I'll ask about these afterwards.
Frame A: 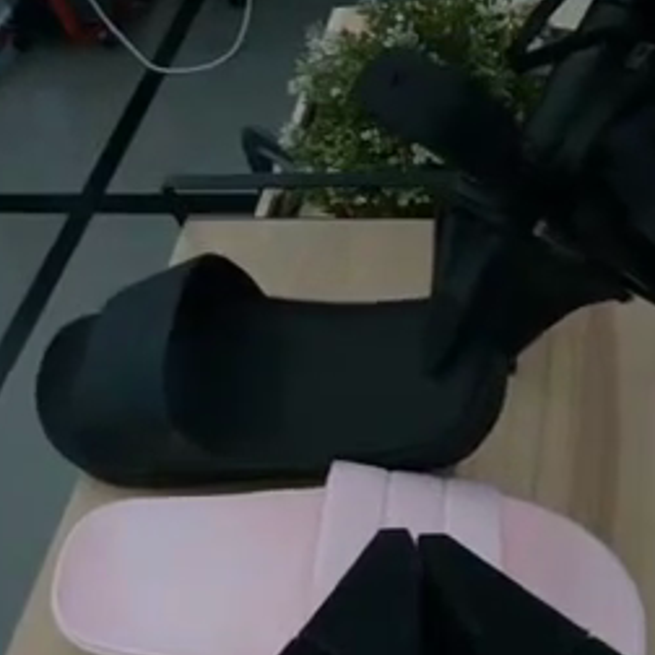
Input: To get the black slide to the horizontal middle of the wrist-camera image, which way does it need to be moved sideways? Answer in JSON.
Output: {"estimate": "right"}
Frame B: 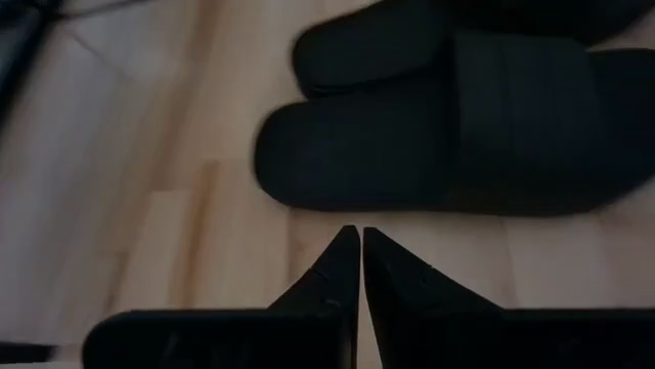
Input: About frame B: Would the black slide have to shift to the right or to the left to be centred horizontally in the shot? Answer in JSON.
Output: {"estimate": "left"}
